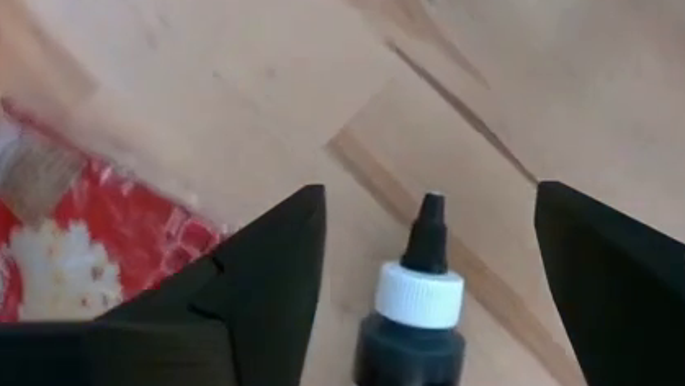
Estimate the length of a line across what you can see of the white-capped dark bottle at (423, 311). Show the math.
Real size ~ 2.7 cm
Edge pixels: (374, 303), (460, 317)
Size in the image = sqrt((460 - 374)**2 + (317 - 303)**2) = 87 px
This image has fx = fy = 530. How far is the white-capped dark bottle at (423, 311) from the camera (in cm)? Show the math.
Depth = focal length * real size / size in the image = 530 * 2.7 / 87 = 16.4 cm
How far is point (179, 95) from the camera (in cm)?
20.1
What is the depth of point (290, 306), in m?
0.078
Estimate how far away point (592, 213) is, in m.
0.089
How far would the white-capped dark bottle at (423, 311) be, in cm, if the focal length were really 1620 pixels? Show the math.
Depth = focal length * real size / size in the image = 1620 * 2.7 / 87 = 50.3 cm
